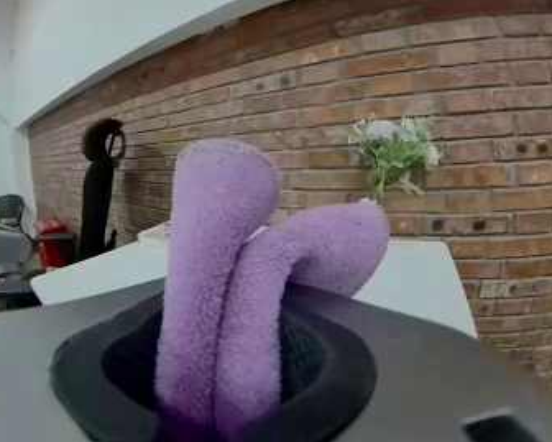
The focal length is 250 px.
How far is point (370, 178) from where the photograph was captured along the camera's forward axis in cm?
56.8

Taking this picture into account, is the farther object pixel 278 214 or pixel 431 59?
pixel 278 214

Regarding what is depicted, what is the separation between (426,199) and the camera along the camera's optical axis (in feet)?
2.012

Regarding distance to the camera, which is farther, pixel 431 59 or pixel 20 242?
pixel 431 59

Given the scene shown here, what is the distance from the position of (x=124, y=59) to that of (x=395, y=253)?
116.7cm

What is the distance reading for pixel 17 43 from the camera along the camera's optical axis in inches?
52.19

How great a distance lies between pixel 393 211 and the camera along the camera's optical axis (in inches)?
25.75

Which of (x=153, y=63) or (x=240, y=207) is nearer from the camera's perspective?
(x=240, y=207)

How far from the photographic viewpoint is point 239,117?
744mm

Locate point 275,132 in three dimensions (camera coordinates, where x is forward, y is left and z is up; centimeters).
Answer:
(71.5, -0.4, 26.2)

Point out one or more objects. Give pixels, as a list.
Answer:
- cloth (220, 245)

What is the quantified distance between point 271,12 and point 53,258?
6.307 feet

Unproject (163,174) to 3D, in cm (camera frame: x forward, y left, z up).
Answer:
(96.0, 47.0, 18.0)

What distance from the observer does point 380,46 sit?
1.739 feet

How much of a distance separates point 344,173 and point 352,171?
22mm

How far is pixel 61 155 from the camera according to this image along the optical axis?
1.435 m

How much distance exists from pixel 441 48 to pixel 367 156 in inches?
13.11

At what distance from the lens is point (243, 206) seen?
8.4cm
